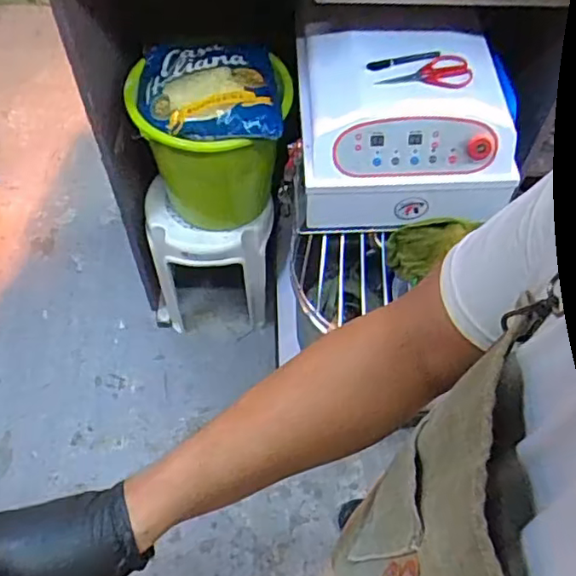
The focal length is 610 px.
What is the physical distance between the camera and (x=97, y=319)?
1.790 m

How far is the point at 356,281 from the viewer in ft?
4.367

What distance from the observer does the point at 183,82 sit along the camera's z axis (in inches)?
46.63

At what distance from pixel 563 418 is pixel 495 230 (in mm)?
150

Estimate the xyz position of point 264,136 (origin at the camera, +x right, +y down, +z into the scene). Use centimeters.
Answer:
(-4.5, -29.3, 117.1)

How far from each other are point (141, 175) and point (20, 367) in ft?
2.377

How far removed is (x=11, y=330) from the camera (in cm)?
179.5

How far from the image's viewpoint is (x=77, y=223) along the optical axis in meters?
1.993

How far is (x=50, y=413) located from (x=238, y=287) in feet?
2.107

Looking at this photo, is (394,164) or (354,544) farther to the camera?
(394,164)

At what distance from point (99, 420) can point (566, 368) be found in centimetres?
152.3

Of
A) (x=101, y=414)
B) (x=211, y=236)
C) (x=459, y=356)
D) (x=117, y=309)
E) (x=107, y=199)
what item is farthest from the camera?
(x=107, y=199)

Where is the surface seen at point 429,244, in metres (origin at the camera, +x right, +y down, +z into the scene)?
(0.251, -0.077, 1.080)

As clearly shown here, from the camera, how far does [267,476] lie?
1.467 ft

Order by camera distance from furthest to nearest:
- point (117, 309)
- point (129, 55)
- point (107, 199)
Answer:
1. point (107, 199)
2. point (117, 309)
3. point (129, 55)

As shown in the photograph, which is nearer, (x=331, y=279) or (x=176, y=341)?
(x=331, y=279)

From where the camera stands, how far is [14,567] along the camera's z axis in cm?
38.2

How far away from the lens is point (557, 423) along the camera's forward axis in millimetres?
293

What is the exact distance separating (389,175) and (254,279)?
0.667 m

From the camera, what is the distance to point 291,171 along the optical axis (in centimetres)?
116.5

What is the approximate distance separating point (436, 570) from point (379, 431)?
135 millimetres

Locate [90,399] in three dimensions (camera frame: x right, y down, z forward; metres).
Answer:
(-0.542, 0.305, 1.663)

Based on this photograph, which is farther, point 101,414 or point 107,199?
point 107,199
